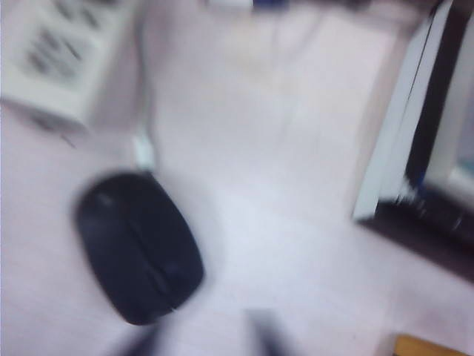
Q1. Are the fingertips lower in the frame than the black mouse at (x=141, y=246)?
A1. Yes.

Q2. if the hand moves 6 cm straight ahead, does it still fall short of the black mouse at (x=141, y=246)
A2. Yes.

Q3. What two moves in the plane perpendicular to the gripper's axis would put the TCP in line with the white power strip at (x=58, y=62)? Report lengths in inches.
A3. 4.1 in left / 1.6 in up.

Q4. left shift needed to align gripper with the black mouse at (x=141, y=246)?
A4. Yes.

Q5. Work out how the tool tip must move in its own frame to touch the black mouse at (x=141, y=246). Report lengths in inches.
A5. 2.1 in left / 2.1 in down / 3.6 in forward.

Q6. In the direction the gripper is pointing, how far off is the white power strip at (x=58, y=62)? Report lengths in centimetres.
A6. 14.7 cm.

